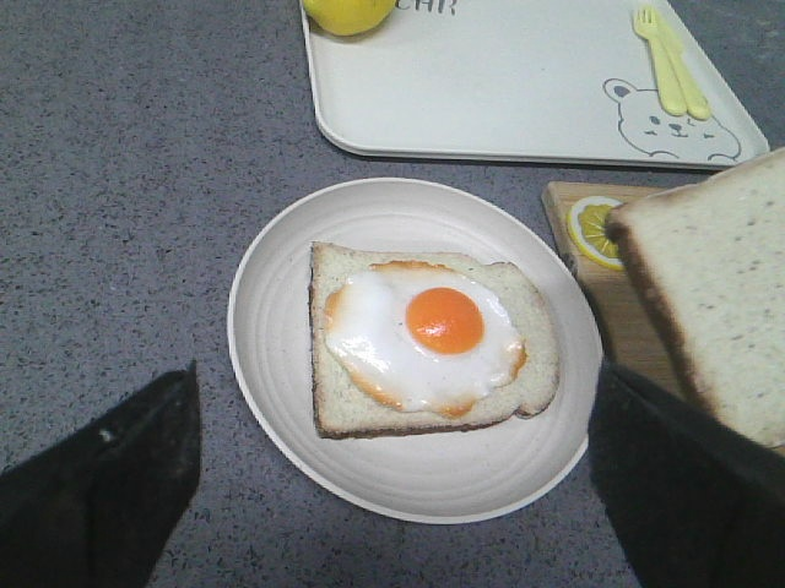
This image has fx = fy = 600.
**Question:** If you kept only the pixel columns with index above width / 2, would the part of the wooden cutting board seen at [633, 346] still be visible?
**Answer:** yes

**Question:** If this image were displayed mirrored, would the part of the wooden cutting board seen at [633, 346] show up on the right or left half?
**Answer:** left

